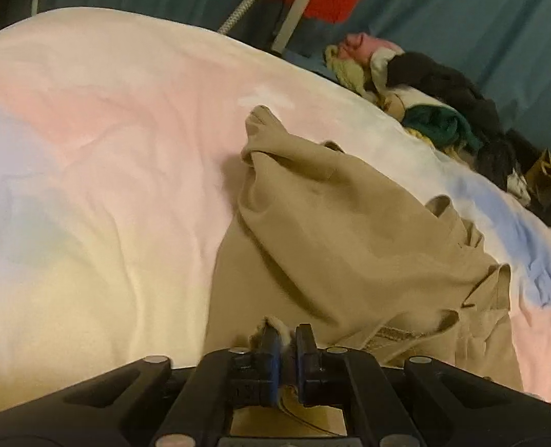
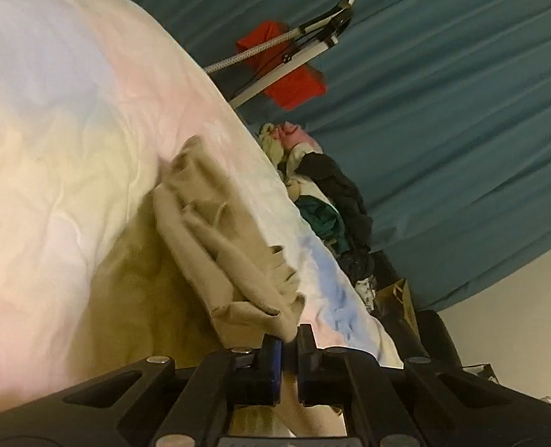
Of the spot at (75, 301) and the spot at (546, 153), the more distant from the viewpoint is the spot at (546, 153).
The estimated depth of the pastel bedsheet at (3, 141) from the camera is 227 millimeters.
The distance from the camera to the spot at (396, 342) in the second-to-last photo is 212 millimeters.
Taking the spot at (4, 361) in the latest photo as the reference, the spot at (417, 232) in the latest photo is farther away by 1909 millimeters.
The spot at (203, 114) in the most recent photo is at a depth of 624 millimeters.
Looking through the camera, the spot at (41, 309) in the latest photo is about 205 millimeters away.
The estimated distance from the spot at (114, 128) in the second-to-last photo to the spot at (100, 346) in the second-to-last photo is 174 millimeters.
